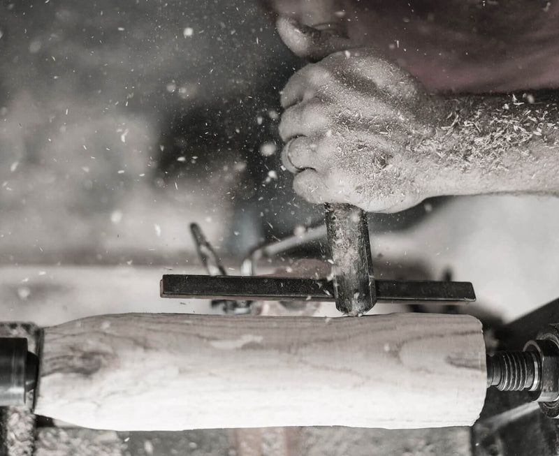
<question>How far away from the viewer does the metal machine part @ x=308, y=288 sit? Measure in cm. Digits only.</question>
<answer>60.3</answer>
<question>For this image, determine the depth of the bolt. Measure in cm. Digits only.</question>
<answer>56.7</answer>
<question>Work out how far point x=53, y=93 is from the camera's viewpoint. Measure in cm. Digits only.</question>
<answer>69.6</answer>
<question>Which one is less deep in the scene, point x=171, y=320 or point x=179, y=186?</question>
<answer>point x=171, y=320</answer>
